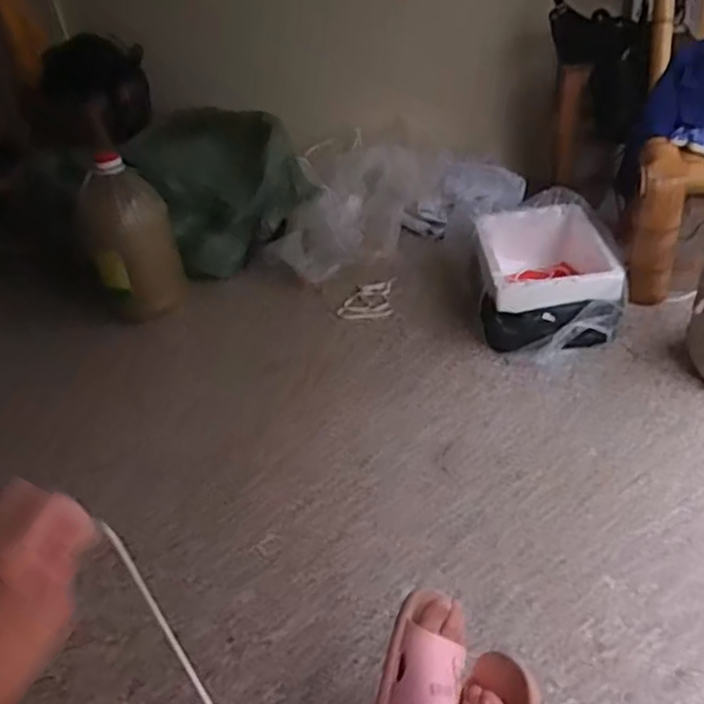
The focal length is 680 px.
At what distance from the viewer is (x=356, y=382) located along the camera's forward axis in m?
1.352

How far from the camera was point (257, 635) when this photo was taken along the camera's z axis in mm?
955

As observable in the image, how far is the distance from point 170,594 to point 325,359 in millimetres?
577

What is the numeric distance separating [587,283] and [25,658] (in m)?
1.178

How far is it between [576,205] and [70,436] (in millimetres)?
1159

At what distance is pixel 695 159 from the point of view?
1.350 m

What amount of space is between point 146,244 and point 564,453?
96.4 cm

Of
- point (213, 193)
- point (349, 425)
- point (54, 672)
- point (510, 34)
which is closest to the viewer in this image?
point (54, 672)

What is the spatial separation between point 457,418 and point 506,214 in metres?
0.563

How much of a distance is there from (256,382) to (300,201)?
21.72 inches

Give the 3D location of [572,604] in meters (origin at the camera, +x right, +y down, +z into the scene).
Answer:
(0.305, 0.350, 0.944)

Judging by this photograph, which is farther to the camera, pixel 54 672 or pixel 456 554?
pixel 456 554

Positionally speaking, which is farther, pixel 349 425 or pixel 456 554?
pixel 349 425

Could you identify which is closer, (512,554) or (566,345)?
(512,554)

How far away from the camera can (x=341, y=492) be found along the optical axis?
1.142 metres

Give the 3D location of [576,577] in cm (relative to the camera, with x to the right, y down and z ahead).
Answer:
(32.1, 32.4, 97.5)

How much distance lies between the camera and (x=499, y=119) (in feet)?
6.316

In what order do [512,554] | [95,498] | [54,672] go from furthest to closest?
[95,498]
[512,554]
[54,672]

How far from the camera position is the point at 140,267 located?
148.5 centimetres

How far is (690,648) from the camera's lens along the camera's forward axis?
879mm

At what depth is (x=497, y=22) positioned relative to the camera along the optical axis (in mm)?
1845

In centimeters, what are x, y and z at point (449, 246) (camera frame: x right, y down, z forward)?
(23.1, -24.9, 161.0)

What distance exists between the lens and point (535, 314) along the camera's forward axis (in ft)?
4.337
